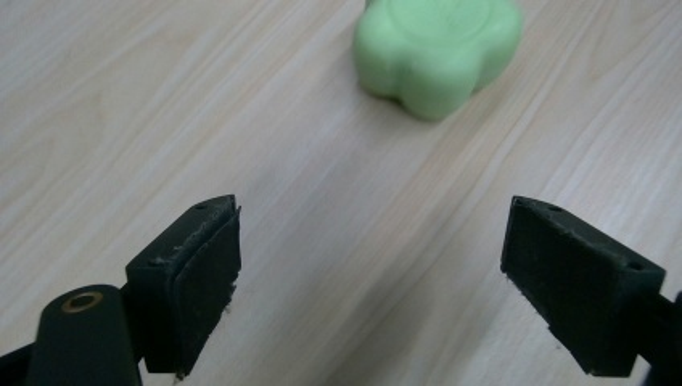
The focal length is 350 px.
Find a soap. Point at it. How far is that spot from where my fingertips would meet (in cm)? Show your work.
Where the fingertips would meet: at (370, 216), depth: about 11.4 cm
Soap: at (438, 49), depth: about 12.4 cm
Ahead = object depth - fingertip depth = 12.4 - 11.4 = 1.0 cm
Right of the fingertips: about 2.5 cm
Down from the fingertips: about -5.9 cm
Straight-line distance = sqrt(ahead^2 + right^2 + down^2) = sqrt(1.0^2 + 2.5^2 + (-5.9)^2) = 6.5 cm
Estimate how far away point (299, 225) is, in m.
0.146
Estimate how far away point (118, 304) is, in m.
0.060
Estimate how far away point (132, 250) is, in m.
0.149
